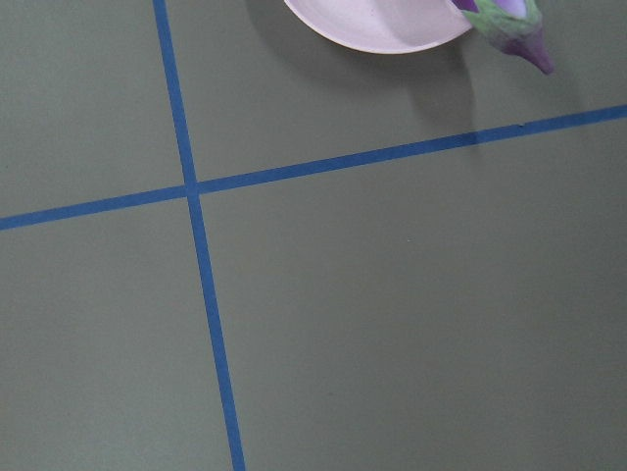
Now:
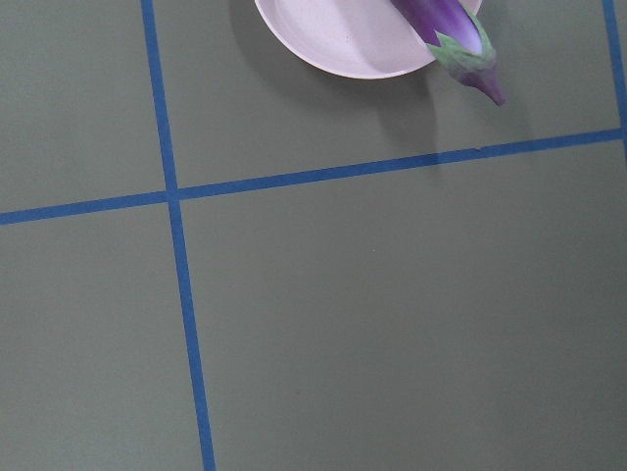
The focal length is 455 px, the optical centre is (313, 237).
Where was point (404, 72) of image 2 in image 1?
[437, 43]
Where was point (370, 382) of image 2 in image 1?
[408, 382]
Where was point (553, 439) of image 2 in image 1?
[611, 441]
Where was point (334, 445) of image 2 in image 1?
[371, 450]
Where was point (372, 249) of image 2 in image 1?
[406, 240]
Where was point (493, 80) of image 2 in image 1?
[539, 47]
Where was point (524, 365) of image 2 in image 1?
[578, 362]
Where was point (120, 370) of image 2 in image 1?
[146, 373]
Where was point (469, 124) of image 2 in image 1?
[511, 98]
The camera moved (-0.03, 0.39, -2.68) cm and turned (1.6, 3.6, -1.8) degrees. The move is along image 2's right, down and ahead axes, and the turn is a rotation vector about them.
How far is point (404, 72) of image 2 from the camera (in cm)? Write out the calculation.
Same point in image 1: (437, 43)
Lens distortion: small
With the camera's turn undone = (437, 43) rotated by (-1.6, -3.6, 1.8) degrees = (411, 64)
Parallax in y = 64 - 72 = -8 px, too small to triangulate
Depth by eye ~ 37.0 cm
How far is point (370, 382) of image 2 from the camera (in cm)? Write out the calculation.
Same point in image 1: (408, 382)
Lens distortion: small
With the camera's turn undone = (408, 382) rotated by (-1.6, -3.6, 1.8) degrees = (374, 397)
Parallax in y = 397 - 382 = 15 px
Pixels from centre = 397 - 237 = 160 px
Depth = (focal length * move down - pixels from centre * move ahead) / parallax = (455 * 0.39 - 160 * (-2.68)) / 15 = (177.45 - (-428.8)) / 15 = 606.25 / 15 = 40.4 cm
